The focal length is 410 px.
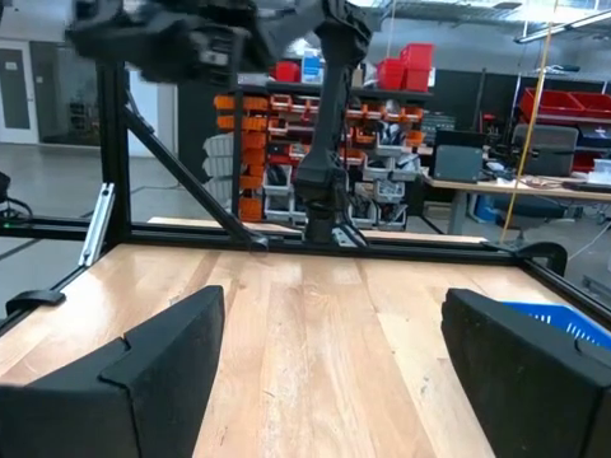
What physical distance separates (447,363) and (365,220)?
1949 millimetres

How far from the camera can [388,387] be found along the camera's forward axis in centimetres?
39.8

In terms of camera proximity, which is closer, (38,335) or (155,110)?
(38,335)

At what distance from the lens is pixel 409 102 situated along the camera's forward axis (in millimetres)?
2221

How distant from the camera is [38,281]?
8.109ft

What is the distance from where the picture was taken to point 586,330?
433 mm

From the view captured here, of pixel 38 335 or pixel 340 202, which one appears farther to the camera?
pixel 340 202

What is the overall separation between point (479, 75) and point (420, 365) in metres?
5.059

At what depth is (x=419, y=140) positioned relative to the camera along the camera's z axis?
7.530ft

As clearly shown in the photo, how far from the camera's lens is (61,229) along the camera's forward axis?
72.8 cm

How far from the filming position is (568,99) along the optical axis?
367.3 cm

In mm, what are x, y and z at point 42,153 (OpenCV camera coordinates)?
(-3292, -948, 5008)

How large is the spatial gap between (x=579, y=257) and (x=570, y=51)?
286.5cm

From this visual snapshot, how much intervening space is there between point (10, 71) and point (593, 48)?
682.1 centimetres

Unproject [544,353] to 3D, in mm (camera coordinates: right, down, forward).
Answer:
(40, 21, 69)

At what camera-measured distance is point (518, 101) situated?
185.04 inches

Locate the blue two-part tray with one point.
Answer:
(570, 323)

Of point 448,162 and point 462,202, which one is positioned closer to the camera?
point 448,162
